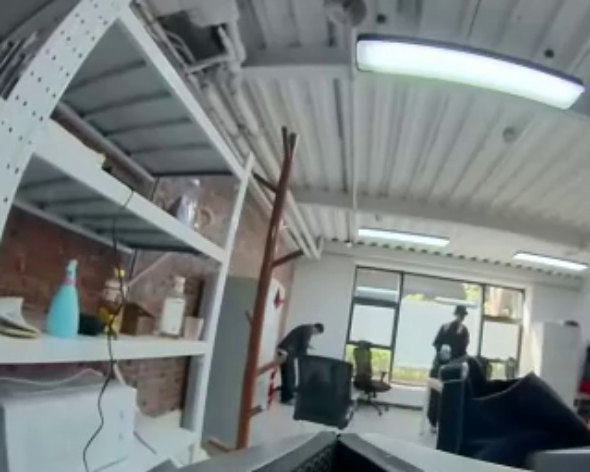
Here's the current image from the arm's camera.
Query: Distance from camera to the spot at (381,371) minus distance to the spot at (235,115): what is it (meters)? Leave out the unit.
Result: 1.96
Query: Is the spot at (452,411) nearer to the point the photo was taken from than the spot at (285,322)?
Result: yes
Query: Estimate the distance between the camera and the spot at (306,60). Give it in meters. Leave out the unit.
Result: 1.69
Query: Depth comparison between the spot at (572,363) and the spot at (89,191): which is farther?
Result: spot at (572,363)
